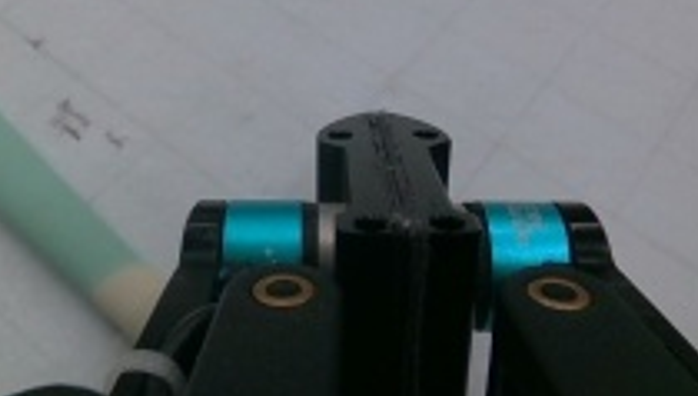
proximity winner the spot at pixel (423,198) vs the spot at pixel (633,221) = The spot at pixel (423,198)
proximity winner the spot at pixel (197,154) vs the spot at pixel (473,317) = The spot at pixel (473,317)
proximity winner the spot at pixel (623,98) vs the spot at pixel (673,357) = The spot at pixel (673,357)
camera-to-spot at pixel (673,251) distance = 13cm
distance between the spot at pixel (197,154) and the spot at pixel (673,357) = 9cm
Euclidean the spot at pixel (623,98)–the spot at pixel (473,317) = 8cm
